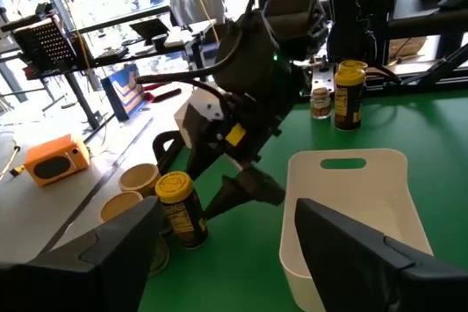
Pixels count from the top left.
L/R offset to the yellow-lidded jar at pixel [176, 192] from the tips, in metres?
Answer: left: 0.044
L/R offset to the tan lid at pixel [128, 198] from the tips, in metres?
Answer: left: 0.105
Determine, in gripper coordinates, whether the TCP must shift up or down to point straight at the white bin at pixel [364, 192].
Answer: down
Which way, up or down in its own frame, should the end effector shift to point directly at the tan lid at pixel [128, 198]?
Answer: down
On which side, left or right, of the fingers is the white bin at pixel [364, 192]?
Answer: right
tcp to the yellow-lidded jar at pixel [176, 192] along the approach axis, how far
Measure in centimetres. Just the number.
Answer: 22.5
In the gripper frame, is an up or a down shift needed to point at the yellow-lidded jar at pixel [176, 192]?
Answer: down
